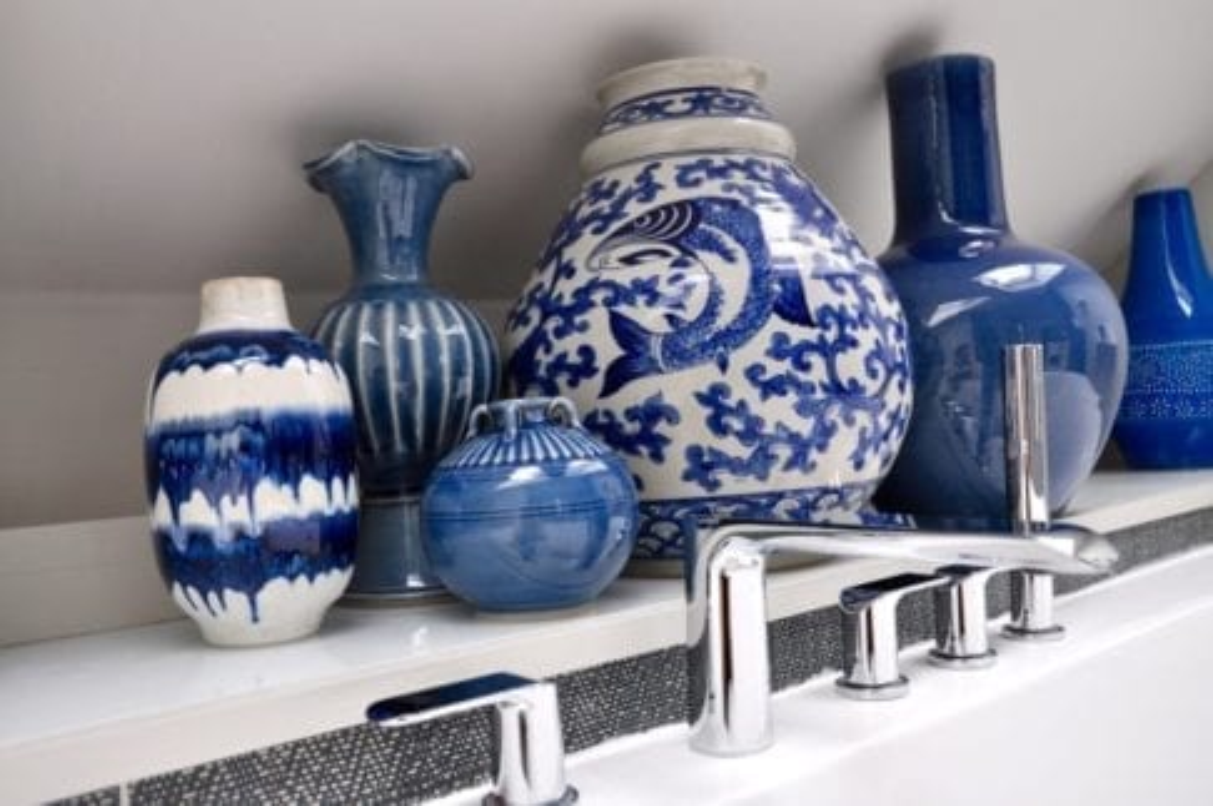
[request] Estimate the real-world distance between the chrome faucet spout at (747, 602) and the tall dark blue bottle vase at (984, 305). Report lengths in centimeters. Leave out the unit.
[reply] 37.7
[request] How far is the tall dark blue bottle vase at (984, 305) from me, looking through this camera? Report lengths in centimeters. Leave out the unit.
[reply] 128.3
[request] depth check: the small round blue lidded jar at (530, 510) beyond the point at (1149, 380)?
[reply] No.
